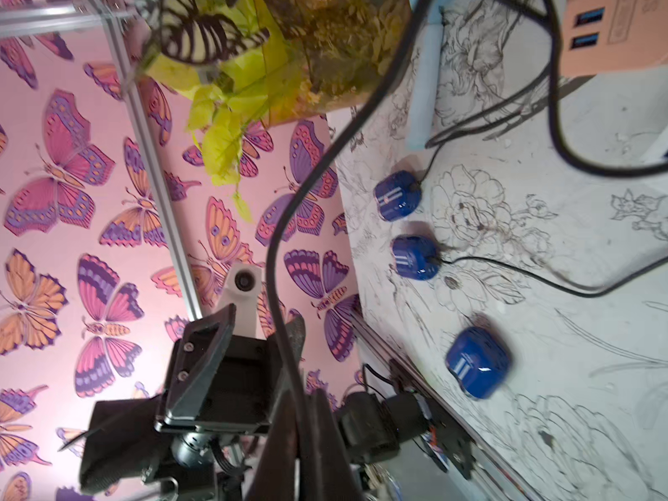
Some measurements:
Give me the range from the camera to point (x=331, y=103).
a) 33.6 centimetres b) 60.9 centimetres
a)
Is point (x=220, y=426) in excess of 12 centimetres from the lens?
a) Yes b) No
a)
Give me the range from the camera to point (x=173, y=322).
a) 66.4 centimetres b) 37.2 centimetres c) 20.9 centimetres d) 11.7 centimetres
a)
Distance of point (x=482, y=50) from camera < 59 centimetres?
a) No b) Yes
b)
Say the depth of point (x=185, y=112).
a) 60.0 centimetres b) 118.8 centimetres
a)
